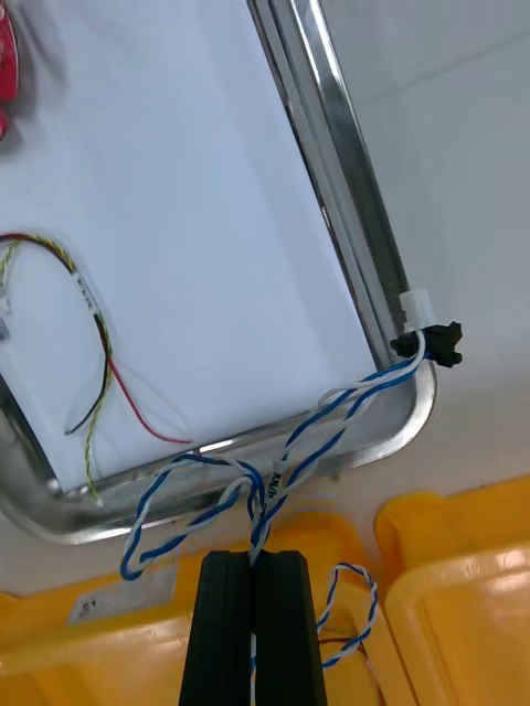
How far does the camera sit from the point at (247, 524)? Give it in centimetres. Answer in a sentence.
The range from the camera to the point at (247, 524) is 28.4 cm.

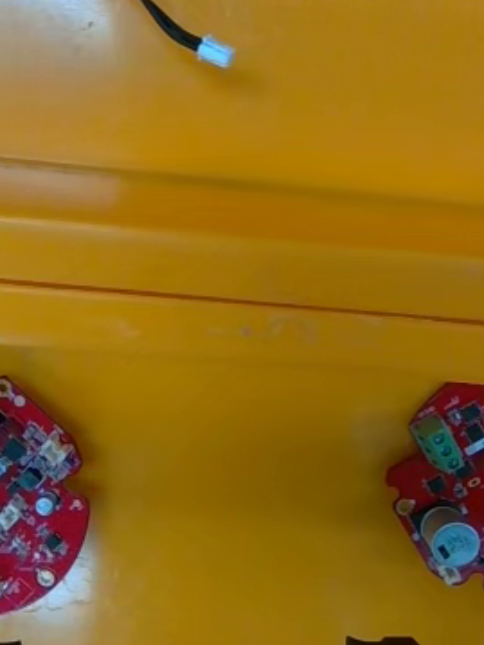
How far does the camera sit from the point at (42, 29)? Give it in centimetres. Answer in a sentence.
The range from the camera to the point at (42, 29) is 20.1 cm.

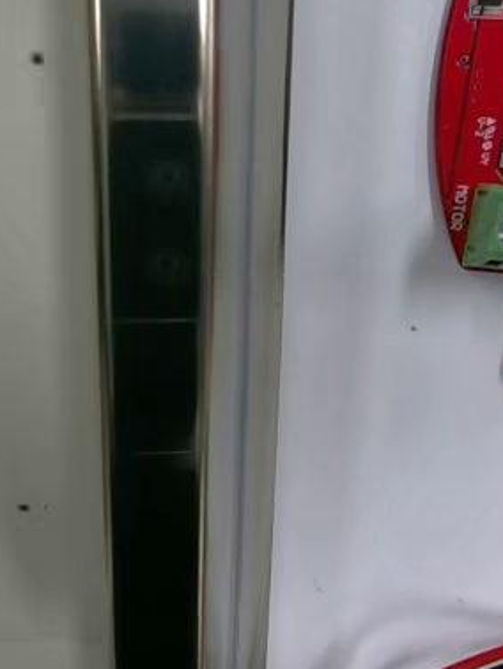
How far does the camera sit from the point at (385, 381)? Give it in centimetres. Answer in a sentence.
The range from the camera to the point at (385, 381) is 10.6 cm.

